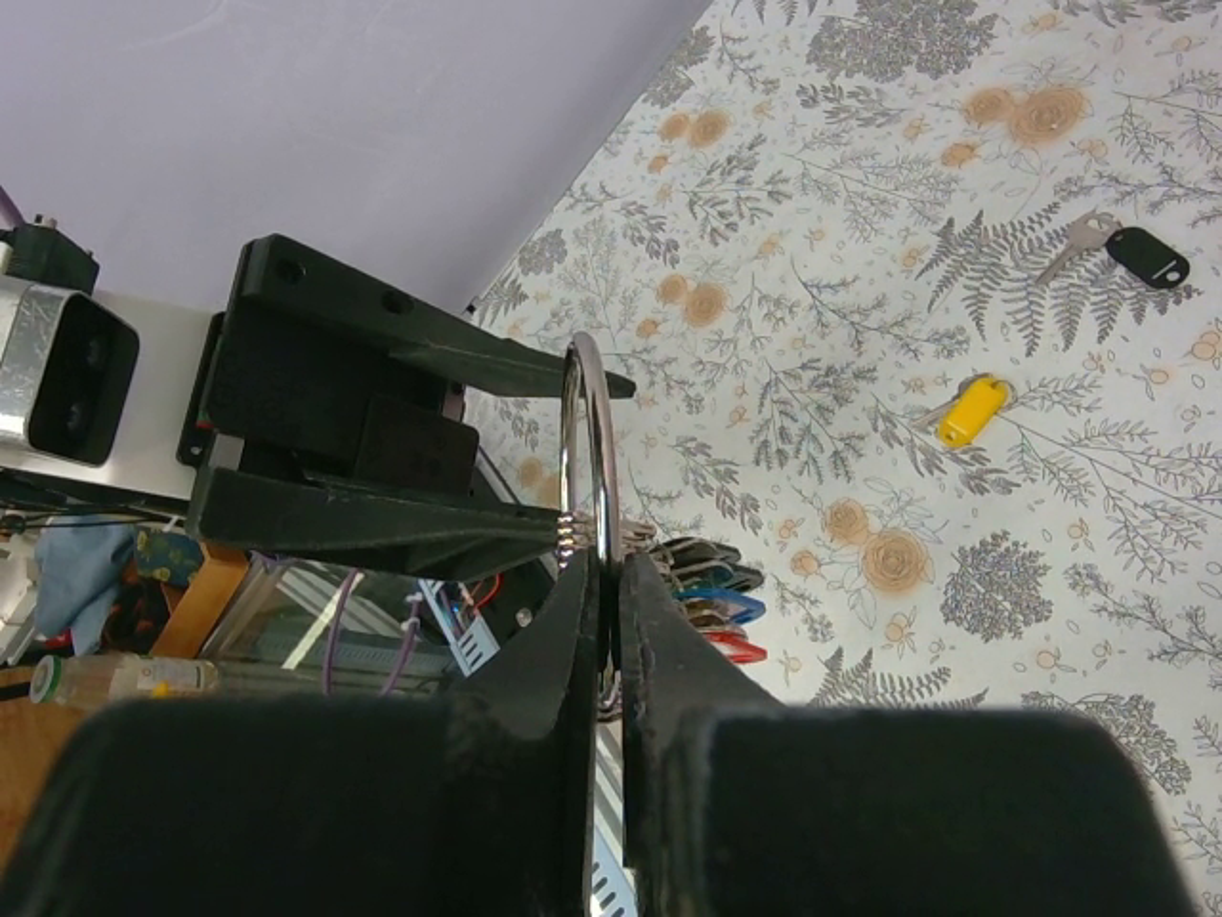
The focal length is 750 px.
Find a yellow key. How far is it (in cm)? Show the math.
Location: (974, 409)
Opposite edges: (943, 444), (999, 381)
Apparent span = √((999 - 943)² + (444 - 381)²) = 84 px
Physical span ≈ 5.0 cm
Distance = focal length × physical span / apparent span = 750 × 5.0 / 84 = 44.6 cm
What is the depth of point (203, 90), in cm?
61.0
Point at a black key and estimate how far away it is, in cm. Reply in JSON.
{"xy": [1142, 255], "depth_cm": 42.7}
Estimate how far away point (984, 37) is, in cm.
53.3
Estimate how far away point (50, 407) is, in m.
0.18
